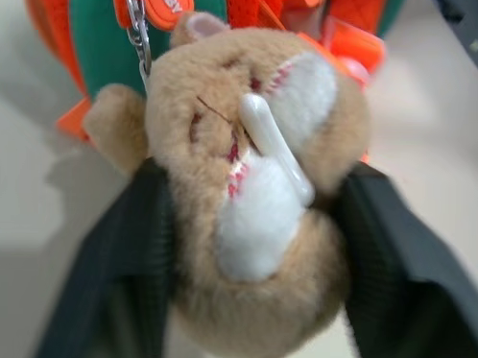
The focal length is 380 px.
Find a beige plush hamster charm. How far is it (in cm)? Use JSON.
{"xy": [253, 123], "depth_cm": 8.1}
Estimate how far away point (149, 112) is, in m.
0.087
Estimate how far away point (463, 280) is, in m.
0.063
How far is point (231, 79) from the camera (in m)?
0.087
